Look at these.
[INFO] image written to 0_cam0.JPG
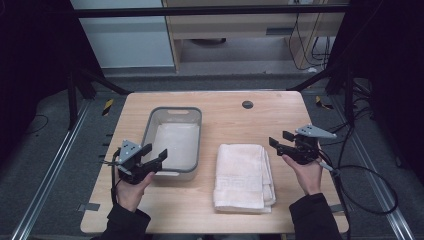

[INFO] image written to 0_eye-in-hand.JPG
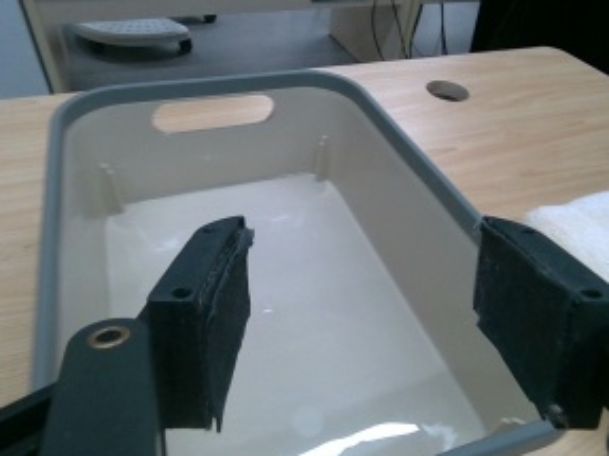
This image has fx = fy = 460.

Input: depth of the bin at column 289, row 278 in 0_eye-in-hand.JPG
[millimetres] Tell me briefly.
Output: Approximately 298 millimetres.
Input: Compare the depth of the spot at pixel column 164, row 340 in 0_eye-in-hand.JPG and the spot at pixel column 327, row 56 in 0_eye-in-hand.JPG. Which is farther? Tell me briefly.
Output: I'd go with the spot at pixel column 327, row 56 in 0_eye-in-hand.JPG.
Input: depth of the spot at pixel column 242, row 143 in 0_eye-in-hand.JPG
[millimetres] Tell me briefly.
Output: Its depth is about 341 millimetres.
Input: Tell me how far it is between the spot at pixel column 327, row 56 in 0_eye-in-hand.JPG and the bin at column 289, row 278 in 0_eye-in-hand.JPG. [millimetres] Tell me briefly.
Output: Somewhere around 1792 millimetres.
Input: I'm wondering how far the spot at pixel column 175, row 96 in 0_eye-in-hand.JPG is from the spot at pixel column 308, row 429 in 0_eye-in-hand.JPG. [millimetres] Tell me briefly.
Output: About 219 millimetres apart.
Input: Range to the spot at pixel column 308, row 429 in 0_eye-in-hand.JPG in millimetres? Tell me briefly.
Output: The camera is 230 millimetres from the spot at pixel column 308, row 429 in 0_eye-in-hand.JPG.
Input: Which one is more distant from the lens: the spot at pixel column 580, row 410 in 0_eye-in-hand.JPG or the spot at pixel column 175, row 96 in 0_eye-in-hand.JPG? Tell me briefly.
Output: The spot at pixel column 175, row 96 in 0_eye-in-hand.JPG is the farther one.
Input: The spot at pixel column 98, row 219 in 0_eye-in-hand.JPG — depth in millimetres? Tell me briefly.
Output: 306 millimetres from the camera.
